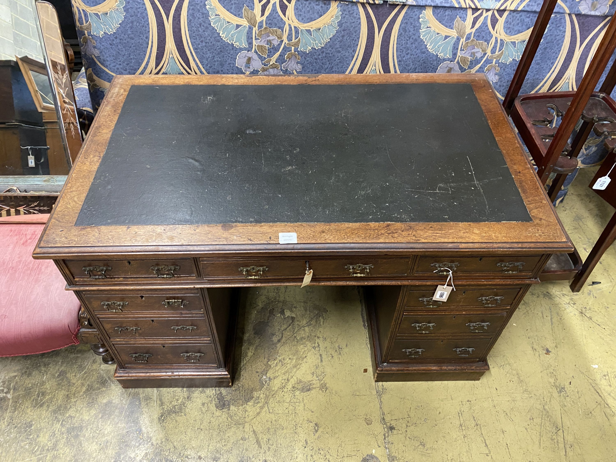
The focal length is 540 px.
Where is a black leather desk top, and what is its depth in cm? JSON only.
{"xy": [300, 157], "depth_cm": 142.2}
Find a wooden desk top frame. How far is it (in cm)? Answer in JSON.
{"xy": [307, 233], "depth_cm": 125.0}
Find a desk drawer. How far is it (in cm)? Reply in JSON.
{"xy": [299, 268], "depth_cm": 131.0}
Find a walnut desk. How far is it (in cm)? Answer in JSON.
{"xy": [318, 185], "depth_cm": 135.3}
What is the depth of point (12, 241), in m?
1.592
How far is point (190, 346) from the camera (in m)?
1.565
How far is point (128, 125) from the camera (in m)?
1.483
